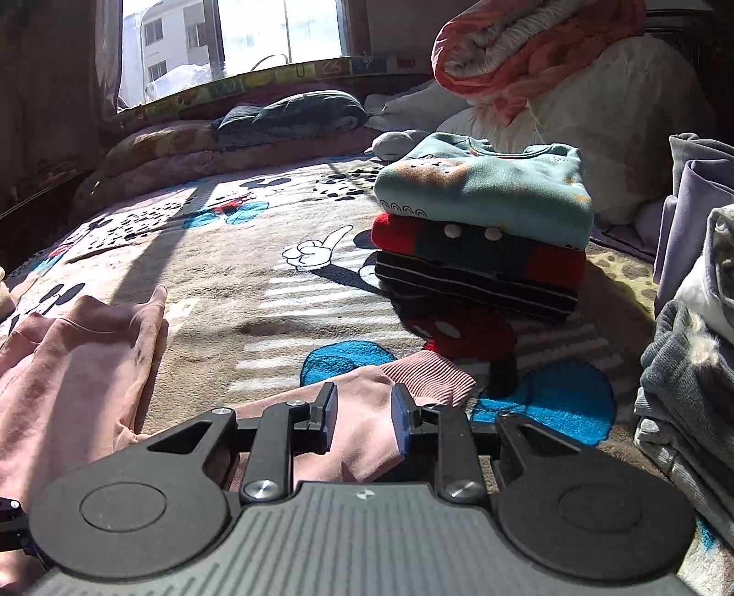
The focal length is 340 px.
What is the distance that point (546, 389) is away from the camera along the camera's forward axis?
0.20 metres

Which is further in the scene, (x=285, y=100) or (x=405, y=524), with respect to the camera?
(x=285, y=100)

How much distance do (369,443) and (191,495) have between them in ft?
0.38

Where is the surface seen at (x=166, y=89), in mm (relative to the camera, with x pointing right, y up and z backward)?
(-1021, 1144, -1280)

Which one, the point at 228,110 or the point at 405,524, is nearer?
the point at 405,524

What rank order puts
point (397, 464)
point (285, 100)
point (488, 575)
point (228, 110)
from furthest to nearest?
point (228, 110) → point (285, 100) → point (397, 464) → point (488, 575)

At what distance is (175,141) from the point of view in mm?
1100

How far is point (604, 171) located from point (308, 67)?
1.41 m

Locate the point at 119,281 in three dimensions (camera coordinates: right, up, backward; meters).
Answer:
(-0.359, 0.043, -0.411)

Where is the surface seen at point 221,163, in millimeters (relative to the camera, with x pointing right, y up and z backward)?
(-500, 518, -1060)

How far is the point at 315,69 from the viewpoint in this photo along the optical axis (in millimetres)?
1279

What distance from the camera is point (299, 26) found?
47.99 inches

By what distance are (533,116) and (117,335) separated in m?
0.70

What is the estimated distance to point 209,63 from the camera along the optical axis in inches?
50.62

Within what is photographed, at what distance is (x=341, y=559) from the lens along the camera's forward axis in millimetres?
42

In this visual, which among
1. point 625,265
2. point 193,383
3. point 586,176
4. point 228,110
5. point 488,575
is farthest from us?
point 228,110

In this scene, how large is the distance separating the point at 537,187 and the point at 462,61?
1.886 ft

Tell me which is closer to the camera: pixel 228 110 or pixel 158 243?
pixel 158 243

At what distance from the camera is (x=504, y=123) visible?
1.861 ft

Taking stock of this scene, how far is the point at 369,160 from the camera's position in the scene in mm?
895

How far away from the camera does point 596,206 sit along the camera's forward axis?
16.07 inches

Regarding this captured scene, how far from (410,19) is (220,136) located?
1064 mm

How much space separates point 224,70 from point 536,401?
188.9 centimetres
